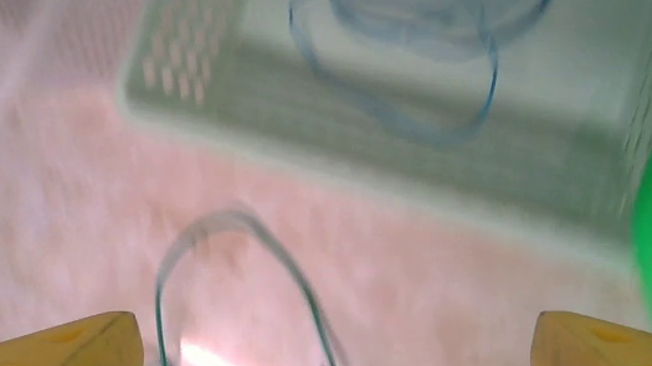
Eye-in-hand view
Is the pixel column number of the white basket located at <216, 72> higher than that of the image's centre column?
no
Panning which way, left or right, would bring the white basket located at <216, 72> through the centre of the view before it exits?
left
